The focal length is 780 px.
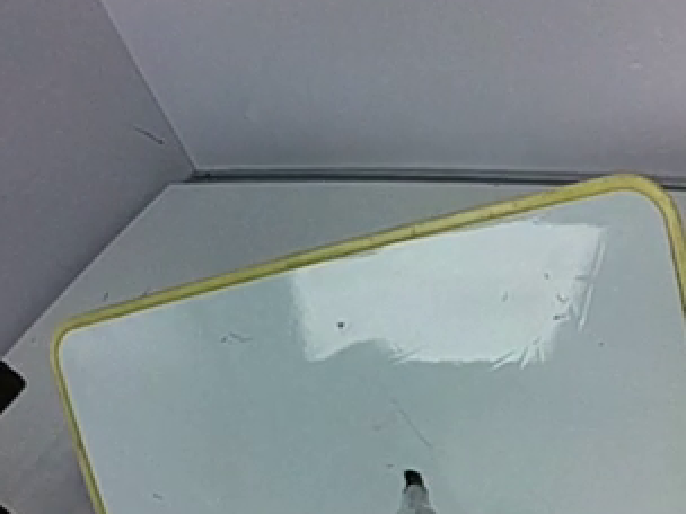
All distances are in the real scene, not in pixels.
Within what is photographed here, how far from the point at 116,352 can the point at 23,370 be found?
48.5 cm

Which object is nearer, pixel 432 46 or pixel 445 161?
pixel 432 46

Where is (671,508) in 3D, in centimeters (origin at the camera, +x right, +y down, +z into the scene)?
(12.4, 9.4, 26.5)

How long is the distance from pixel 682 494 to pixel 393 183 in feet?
1.68

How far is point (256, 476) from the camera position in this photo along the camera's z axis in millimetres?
327

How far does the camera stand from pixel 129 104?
97.3cm

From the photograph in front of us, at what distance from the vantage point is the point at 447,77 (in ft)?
2.26

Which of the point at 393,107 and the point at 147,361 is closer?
the point at 147,361

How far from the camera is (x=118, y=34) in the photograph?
94.5cm

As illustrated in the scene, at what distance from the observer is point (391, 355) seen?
0.984 ft

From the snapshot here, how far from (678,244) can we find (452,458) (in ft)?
0.39

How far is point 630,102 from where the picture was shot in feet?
1.93

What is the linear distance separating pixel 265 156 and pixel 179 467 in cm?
63.5

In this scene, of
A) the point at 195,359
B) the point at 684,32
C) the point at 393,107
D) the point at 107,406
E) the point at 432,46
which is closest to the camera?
the point at 195,359

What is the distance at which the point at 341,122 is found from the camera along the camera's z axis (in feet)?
2.67

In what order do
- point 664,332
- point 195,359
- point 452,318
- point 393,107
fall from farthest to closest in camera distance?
1. point 393,107
2. point 195,359
3. point 452,318
4. point 664,332

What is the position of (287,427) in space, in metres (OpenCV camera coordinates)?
(-0.024, 0.071, 0.319)

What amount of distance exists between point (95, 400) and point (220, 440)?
71 millimetres

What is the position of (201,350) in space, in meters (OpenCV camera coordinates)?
(-0.061, 0.039, 0.329)

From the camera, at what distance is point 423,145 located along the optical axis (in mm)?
765

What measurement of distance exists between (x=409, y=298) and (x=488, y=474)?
0.248ft

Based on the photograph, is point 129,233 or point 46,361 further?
point 129,233

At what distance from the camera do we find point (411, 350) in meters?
0.30
